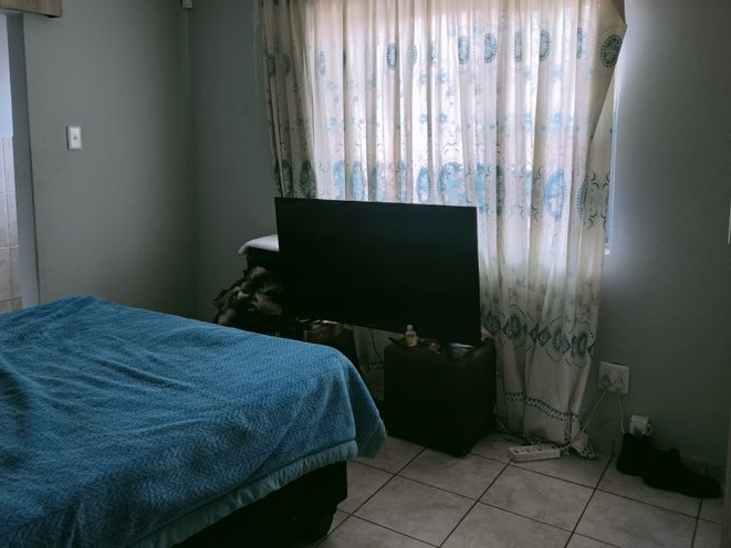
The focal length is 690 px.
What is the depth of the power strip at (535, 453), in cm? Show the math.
Edge pixels: (509, 454), (562, 450)
True span across the view ~ 23.4 cm
Span in the image = sqrt((562 - 509)**2 + (454 - 450)**2) = 53 px
Distance from the camera = focal length * true span / span in the image = 690 * 23.4 / 53 = 304.6 cm
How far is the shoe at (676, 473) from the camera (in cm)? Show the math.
Edge pixels: (643, 471), (721, 489)
True span across the view ~ 31.9 cm
Span in the image = sqrt((721 - 643)**2 + (489 - 471)**2) = 80 px
Distance from the camera = focal length * true span / span in the image = 690 * 31.9 / 80 = 275.1 cm
